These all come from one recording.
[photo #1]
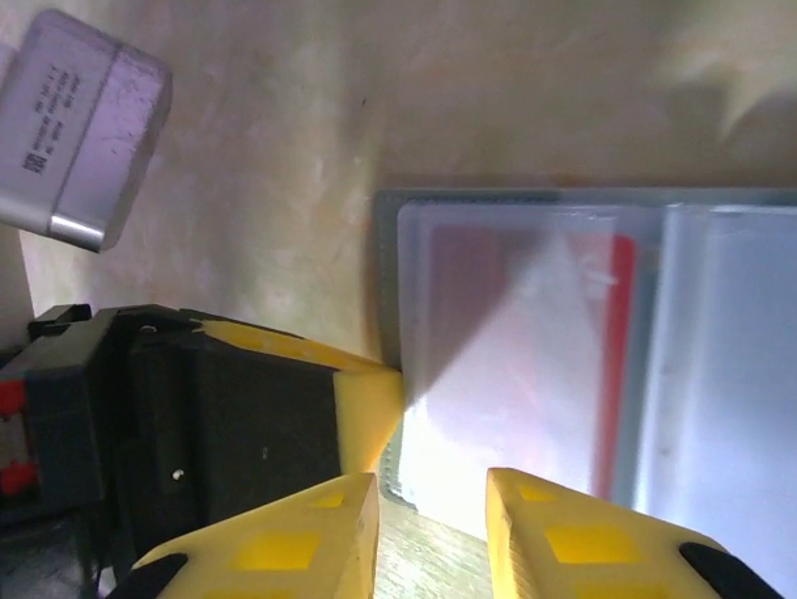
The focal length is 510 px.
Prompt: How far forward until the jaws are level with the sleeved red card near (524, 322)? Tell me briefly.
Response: 4.8 centimeters in the pointing direction.

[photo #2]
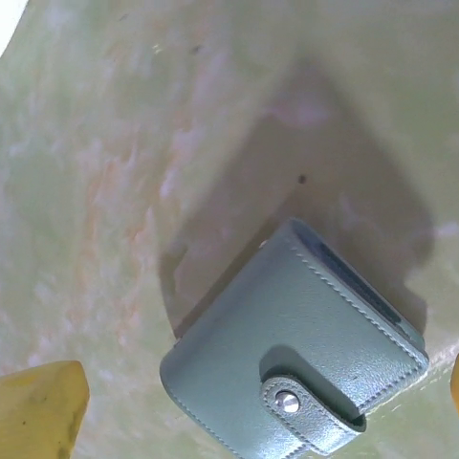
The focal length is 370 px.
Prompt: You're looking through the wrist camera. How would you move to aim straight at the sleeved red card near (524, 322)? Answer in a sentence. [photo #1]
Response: You'd go 2.4 centimeters to the right and 1.1 centimeters up.

